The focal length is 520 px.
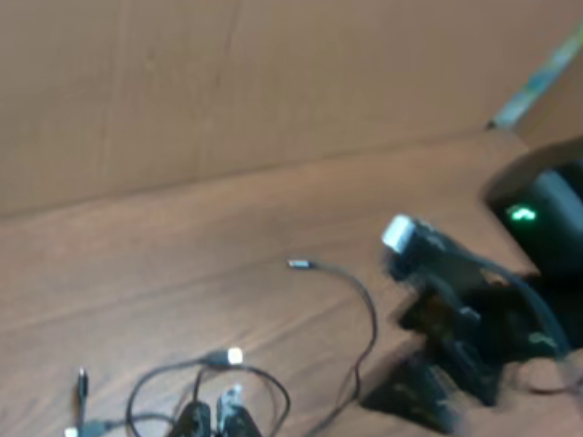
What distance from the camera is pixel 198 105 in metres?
0.685

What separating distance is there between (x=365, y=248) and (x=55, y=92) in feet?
1.648

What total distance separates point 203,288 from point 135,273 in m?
0.092

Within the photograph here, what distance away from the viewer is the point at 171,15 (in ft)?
1.842

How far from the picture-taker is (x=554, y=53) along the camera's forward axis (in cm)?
105.5

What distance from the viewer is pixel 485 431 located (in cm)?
70.1

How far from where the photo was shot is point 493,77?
3.312 feet

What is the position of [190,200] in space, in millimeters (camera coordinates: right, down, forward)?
(-155, -28, 780)

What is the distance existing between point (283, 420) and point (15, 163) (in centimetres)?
44.8

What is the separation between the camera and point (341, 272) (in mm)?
788

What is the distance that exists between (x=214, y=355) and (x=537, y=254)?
414 millimetres

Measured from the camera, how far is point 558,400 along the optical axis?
772 millimetres

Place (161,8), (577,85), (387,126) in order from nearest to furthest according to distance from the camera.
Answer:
(161,8), (387,126), (577,85)

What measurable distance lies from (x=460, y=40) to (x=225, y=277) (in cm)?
52.4

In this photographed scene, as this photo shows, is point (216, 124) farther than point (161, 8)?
Yes

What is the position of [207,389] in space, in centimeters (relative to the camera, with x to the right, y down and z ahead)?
(-10.0, 20.4, 60.6)

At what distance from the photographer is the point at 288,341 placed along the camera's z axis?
26.93 inches

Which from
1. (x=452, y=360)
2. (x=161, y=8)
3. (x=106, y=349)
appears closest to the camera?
(x=452, y=360)

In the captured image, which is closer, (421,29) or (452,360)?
(452,360)

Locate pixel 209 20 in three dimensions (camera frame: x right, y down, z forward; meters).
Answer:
(-0.094, -0.223, 0.592)

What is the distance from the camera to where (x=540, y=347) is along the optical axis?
35.6cm

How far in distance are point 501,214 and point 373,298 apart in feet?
1.507
